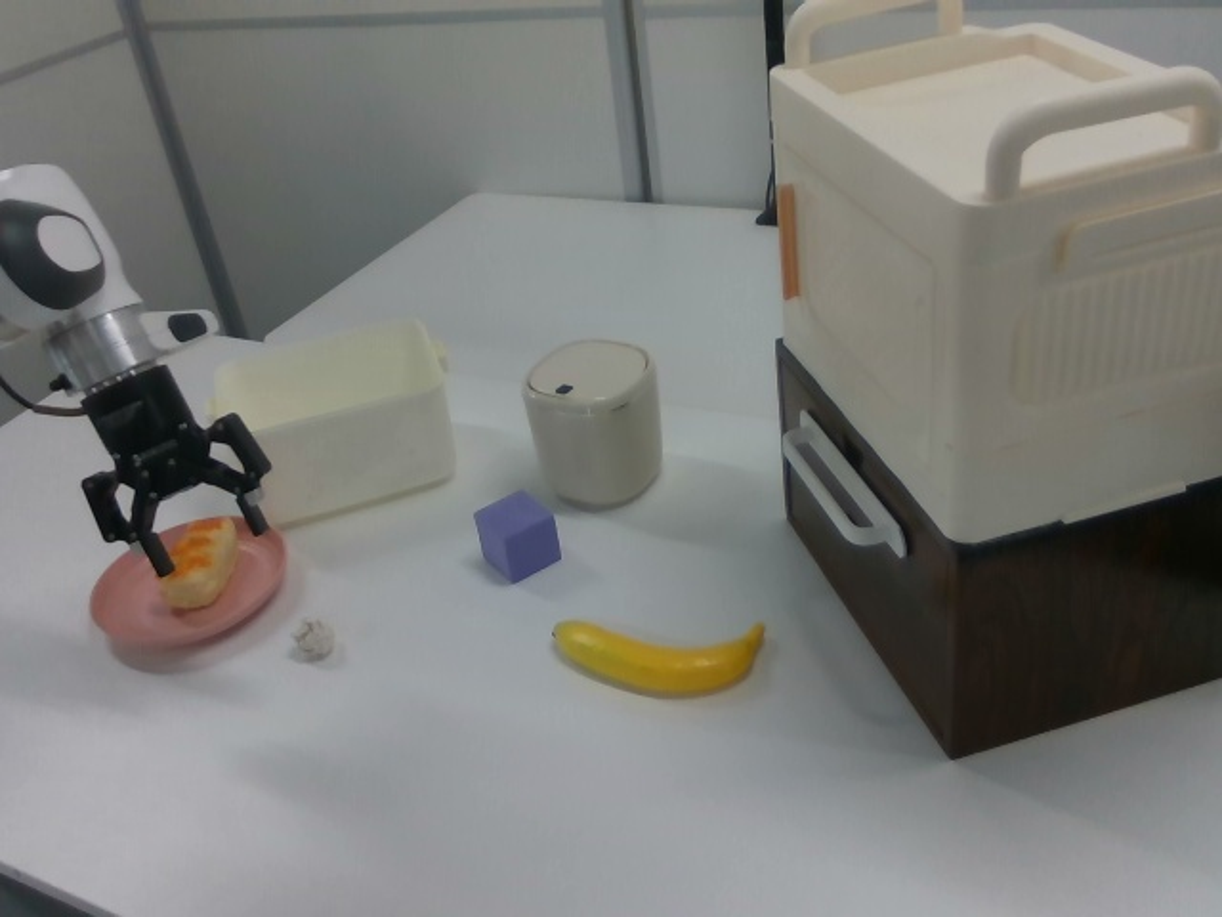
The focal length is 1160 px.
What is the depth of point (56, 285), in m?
0.86
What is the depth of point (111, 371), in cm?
94.6
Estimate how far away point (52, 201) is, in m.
0.91
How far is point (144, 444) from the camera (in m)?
0.98
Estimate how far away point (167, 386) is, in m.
0.97
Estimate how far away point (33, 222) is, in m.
0.85
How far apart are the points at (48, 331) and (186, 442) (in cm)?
13.7
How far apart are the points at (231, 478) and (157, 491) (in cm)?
6.6
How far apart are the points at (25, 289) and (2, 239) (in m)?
0.04
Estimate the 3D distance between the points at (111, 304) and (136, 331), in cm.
2.8
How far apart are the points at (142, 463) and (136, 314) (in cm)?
12.5
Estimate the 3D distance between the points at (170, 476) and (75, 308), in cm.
15.6
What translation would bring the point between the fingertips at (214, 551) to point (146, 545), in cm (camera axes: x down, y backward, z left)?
-0.6, 1.1, 5.5
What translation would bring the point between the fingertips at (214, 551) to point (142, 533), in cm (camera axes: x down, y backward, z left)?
-1.6, 1.2, 5.8
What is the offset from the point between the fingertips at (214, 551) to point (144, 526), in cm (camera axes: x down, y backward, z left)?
-2.2, 1.3, 5.6
